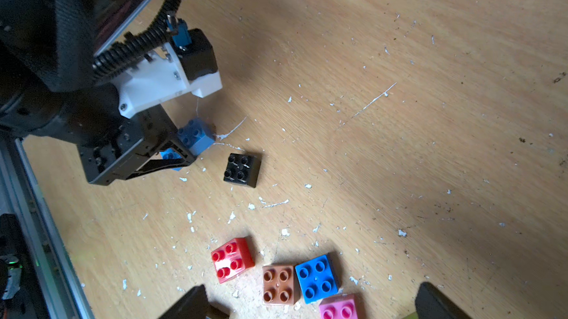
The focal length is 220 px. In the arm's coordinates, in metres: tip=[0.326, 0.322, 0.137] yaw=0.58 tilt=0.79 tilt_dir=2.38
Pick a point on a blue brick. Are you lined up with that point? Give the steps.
Blue brick: at (316, 278)
Spot straight below the gripper: (334, 269)
Error right in the image ≈ -0.017 m
Error up in the image ≈ -0.007 m
Image right, in the arm's axes = (cos(yaw), sin(yaw)) = (cos(0.58), sin(0.58)) = (0.836, 0.548)
Image up, in the arm's axes = (-sin(yaw), cos(yaw)) = (-0.548, 0.836)
Move = error right × image right + error up × image up = -0.017 × (0.836, 0.548) + (-0.007) × (-0.548, 0.836) = (-0.010, -0.015) m
Target = tip + move = (0.326, 0.322) + (-0.010, -0.015) = (0.316, 0.307) m
Distance to move = √((-0.010)² + (-0.015)²) = 0.018 m
Lined up (within 0.02 m)? 0.018 < 0.02, so yes
